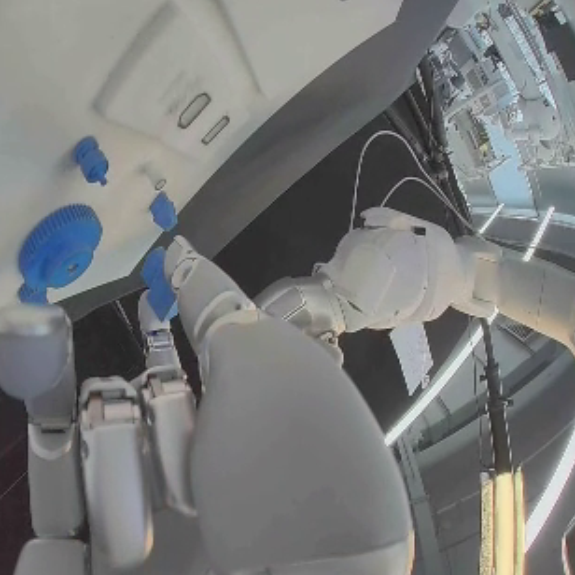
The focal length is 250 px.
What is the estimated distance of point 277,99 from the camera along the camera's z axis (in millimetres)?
217

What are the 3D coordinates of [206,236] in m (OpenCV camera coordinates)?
(-0.154, -0.084, 0.474)

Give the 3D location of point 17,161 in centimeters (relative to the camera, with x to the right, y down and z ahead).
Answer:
(-10.9, -5.3, 6.3)

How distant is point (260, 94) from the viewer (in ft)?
0.611

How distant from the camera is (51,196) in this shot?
9.5cm

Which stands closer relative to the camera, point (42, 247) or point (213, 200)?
point (42, 247)

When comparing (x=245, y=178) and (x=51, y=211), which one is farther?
(x=245, y=178)

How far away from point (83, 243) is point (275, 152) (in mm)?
283

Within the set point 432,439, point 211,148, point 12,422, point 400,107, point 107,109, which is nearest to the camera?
point 107,109

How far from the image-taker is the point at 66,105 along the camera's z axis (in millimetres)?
71

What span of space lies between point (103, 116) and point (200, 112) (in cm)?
6.4

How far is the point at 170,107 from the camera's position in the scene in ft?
0.394

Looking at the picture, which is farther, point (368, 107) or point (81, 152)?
point (368, 107)

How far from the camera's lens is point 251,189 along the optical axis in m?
0.434

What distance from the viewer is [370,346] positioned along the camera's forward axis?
112.0cm

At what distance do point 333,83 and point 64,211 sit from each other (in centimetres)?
28.7

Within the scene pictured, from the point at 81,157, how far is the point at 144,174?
2.75 inches

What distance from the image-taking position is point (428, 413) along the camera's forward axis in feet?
9.470

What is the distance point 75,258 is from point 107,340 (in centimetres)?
77.0

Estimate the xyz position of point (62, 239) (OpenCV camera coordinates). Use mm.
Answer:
(-129, -30, 110)

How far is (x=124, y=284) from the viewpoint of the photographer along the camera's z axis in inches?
12.33

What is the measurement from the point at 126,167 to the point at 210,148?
72mm

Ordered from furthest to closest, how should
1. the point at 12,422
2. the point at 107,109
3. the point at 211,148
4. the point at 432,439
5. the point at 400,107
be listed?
1. the point at 432,439
2. the point at 400,107
3. the point at 12,422
4. the point at 211,148
5. the point at 107,109
